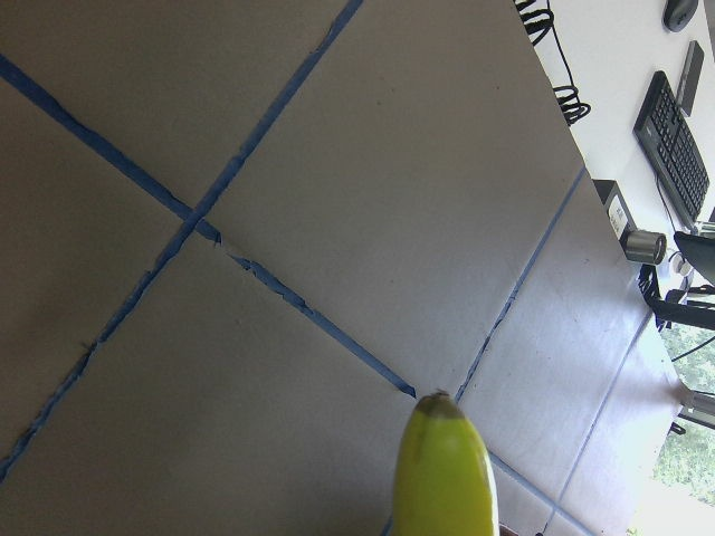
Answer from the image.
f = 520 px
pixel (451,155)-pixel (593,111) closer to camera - pixel (451,155)
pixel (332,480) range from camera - 51.3 cm
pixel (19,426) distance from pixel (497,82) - 53.2 cm
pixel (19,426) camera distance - 32.4 cm
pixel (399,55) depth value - 47.0 cm
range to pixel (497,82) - 56.5 cm
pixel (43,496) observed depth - 34.1 cm
